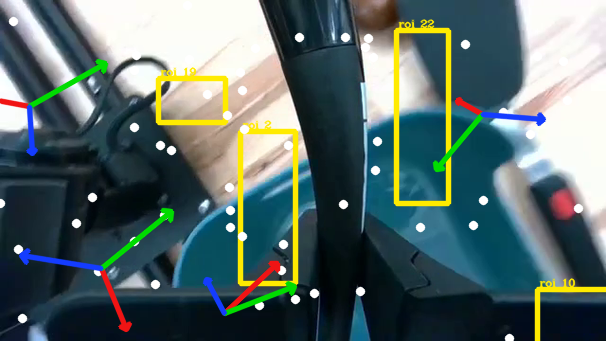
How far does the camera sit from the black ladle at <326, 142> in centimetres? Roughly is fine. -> 7 centimeters
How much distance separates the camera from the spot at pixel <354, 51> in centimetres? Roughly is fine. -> 7 centimeters
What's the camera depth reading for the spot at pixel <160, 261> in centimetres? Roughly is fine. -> 28 centimeters
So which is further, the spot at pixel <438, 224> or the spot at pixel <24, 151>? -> the spot at pixel <438, 224>
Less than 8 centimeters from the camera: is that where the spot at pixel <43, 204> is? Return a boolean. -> false
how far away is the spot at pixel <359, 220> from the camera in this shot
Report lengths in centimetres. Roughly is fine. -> 8 centimeters
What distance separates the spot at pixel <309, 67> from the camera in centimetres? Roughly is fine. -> 7 centimeters
